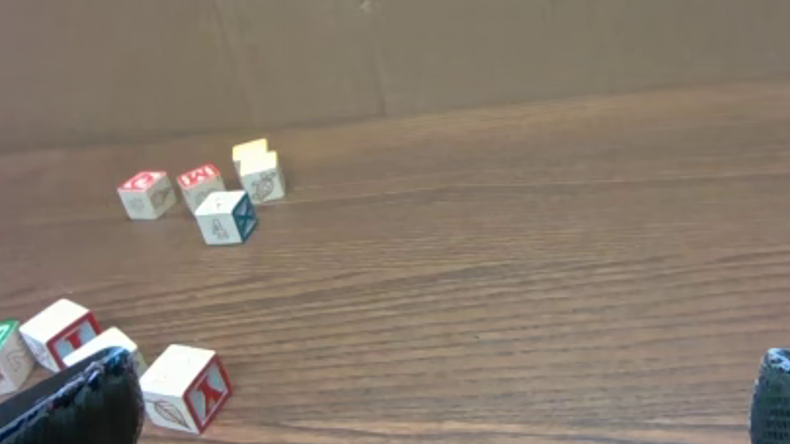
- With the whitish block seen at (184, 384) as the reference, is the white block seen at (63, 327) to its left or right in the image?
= left
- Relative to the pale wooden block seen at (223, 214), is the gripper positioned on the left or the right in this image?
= right
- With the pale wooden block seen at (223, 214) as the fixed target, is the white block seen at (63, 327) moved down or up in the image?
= up
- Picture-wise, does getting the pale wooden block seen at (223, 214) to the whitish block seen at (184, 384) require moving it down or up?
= down
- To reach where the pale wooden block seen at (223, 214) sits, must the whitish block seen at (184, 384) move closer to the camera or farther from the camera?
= farther
